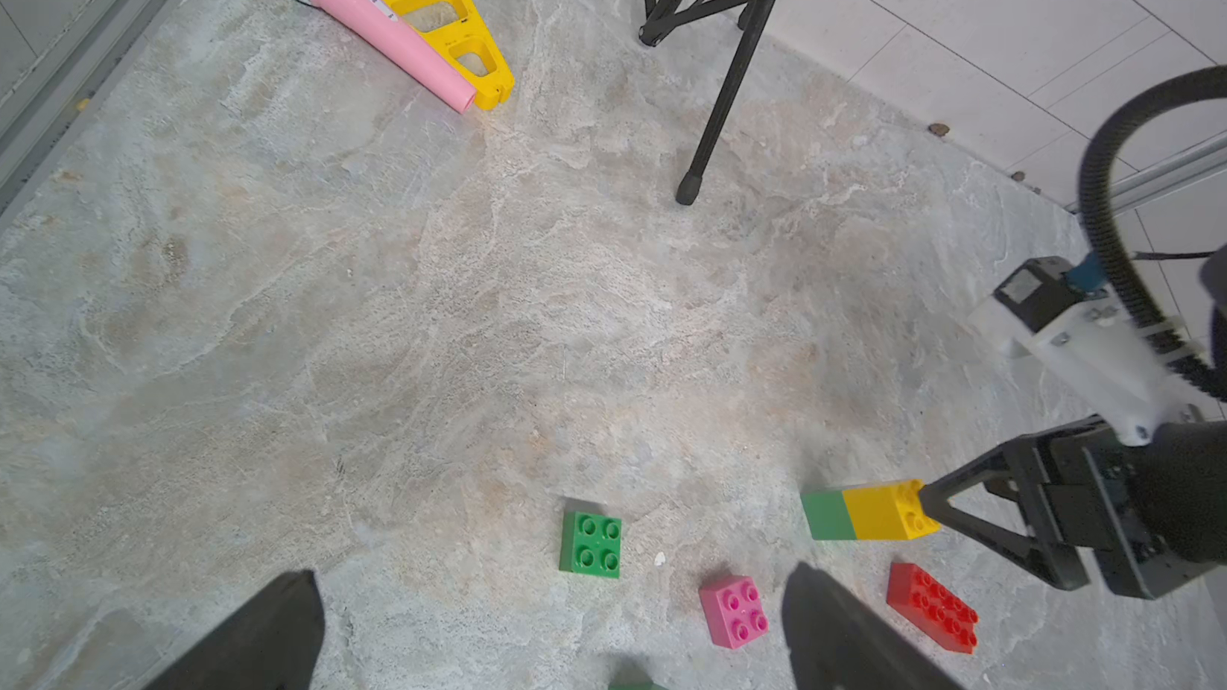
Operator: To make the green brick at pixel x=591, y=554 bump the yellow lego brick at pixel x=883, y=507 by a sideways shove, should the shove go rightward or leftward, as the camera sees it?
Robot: Rightward.
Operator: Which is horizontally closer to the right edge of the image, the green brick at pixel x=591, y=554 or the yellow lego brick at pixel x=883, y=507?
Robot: The yellow lego brick.
